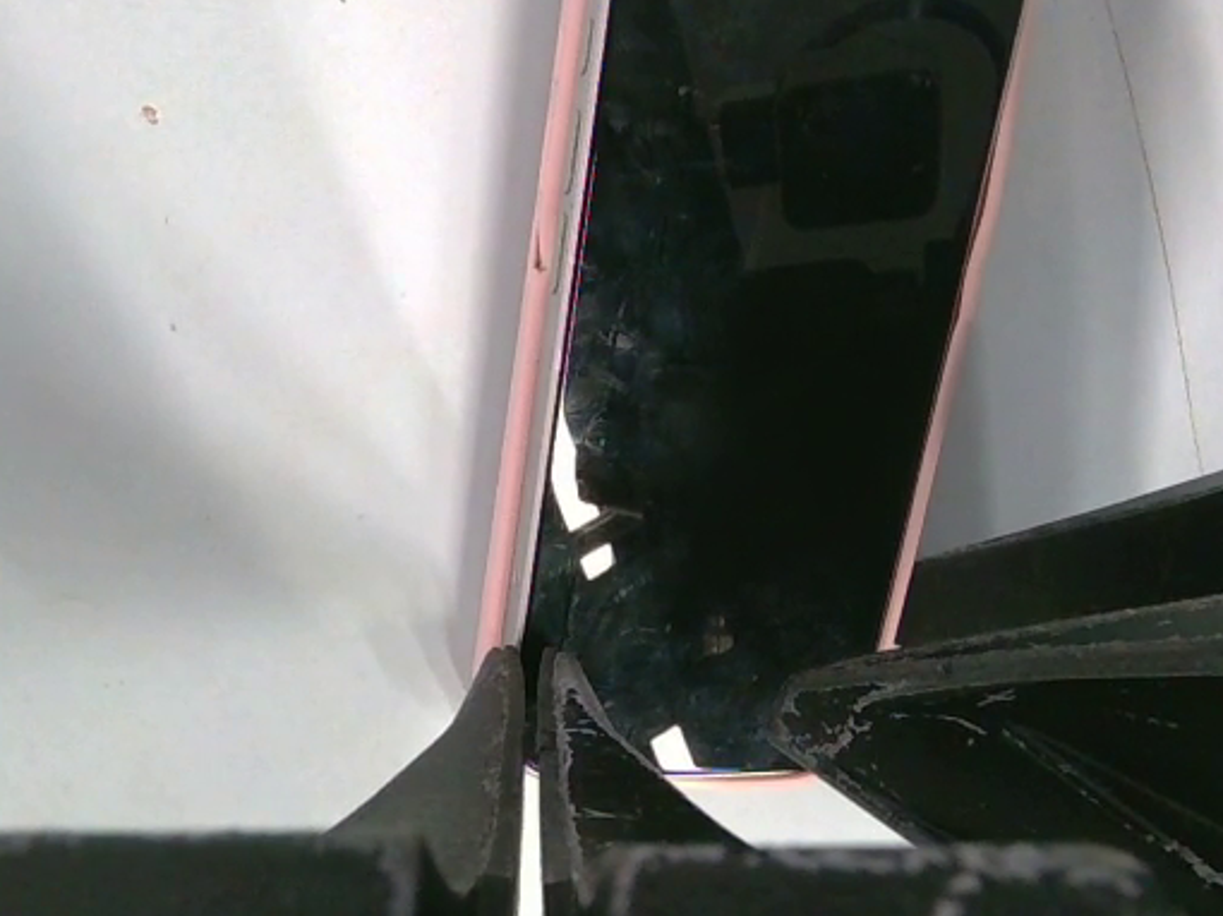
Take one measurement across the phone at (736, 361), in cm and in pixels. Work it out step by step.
Physical span ~ 7.1 cm
Edges: (525, 331), (947, 392)
Span in pixels = sqrt((947 - 525)**2 + (392 - 331)**2) = 426 px
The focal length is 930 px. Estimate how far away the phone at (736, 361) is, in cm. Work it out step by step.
Distance = focal length * physical span / span in pixels = 930 * 7.1 / 426 = 15.5 cm
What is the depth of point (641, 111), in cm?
13.3
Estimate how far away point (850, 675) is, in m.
0.126
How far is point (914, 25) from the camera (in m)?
0.138
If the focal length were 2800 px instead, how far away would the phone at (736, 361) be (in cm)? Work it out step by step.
Distance = focal length * physical span / span in pixels = 2800 * 7.1 / 426 = 46.7 cm
